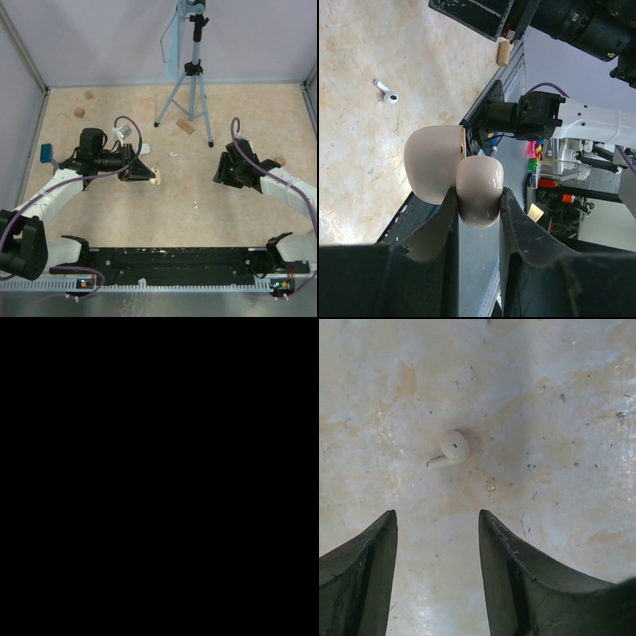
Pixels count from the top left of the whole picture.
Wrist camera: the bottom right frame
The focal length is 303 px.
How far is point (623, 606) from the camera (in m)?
0.037
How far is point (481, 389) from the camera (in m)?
0.168
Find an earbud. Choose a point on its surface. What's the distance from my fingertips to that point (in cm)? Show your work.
Where the fingertips would meet: at (438, 515), depth ≈ 14.9 cm
Earbud: at (452, 448), depth ≈ 18.3 cm
Forward = object depth - fingertip depth = 18.3 - 14.9 = 3.4 cm
Right of the fingertips ≈ 0.7 cm
Down from the fingertips ≈ -3.6 cm
Total distance = √(forward² + right² + down²) = √(3.4² + 0.7² + (-3.6)²) = 5.0 cm
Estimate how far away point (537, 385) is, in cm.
15.9
